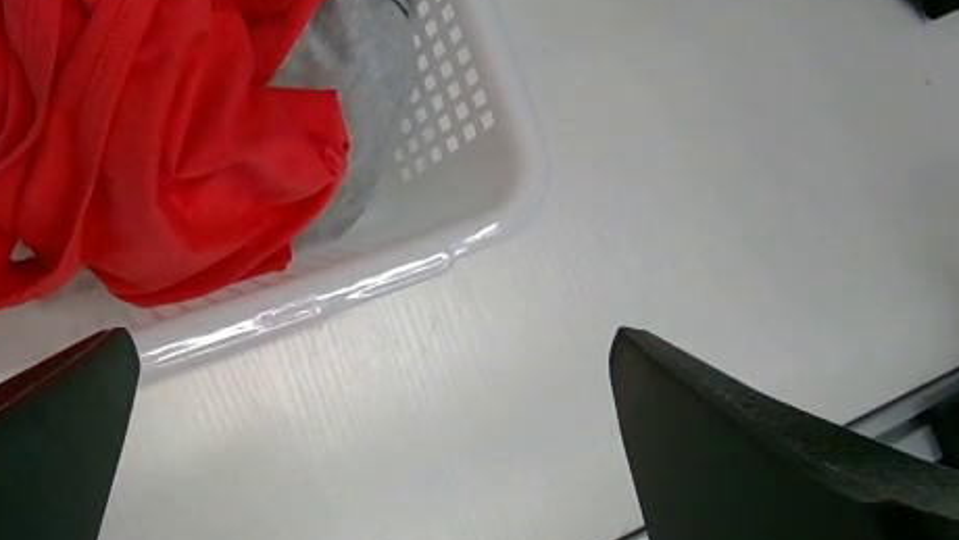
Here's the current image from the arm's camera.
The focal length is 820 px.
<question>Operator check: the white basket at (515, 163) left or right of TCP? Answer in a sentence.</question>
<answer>From the hand's current position, the white basket at (515, 163) is to the right.</answer>
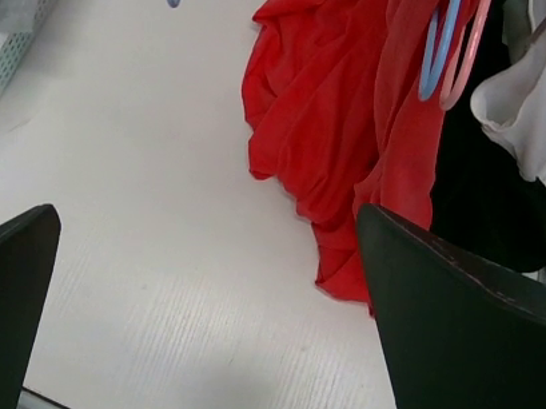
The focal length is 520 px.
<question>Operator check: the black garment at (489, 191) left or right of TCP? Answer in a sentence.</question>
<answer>From the hand's current position, the black garment at (489, 191) is to the right.</answer>
